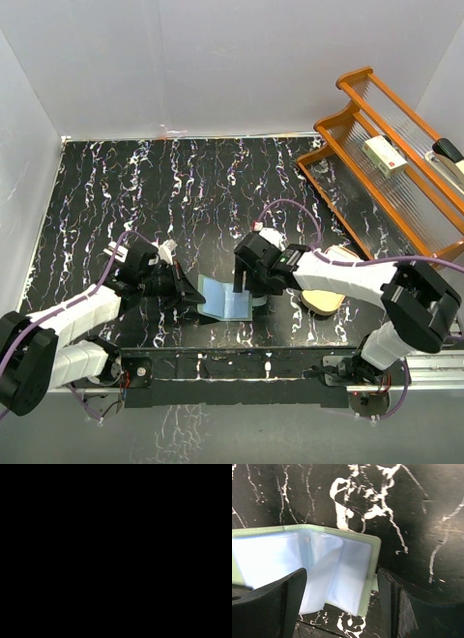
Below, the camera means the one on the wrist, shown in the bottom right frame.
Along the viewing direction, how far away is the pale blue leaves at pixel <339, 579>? I'd estimate 178 millimetres.
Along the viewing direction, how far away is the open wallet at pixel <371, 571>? I'd estimate 163 millimetres.
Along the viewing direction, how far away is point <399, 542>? I'd estimate 140 millimetres.
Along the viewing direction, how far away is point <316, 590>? I'd estimate 176 millimetres.
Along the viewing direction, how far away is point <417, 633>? I'd estimate 67 millimetres.
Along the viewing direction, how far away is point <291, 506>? I'd estimate 162 millimetres.
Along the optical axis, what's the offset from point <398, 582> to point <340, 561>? Looks like 66 millimetres.
